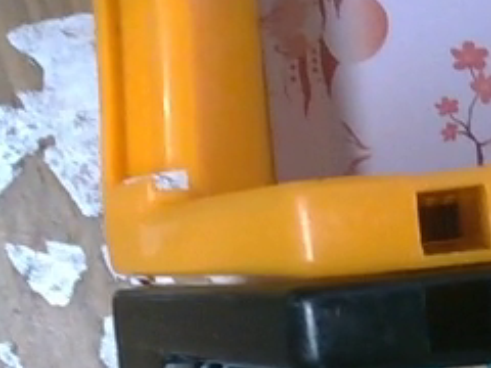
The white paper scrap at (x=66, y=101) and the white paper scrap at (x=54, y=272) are 4 cm apart.
